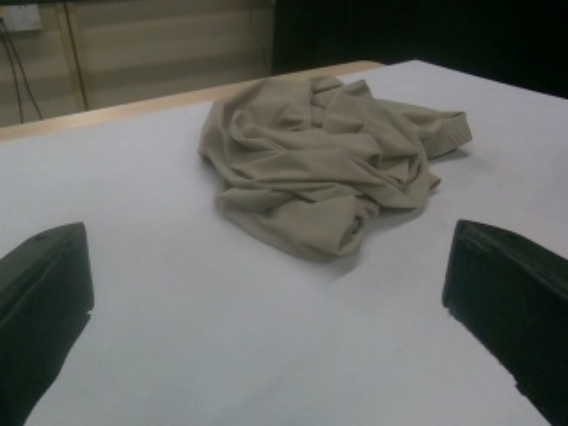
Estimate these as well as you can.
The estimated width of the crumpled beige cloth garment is 7.4 inches.
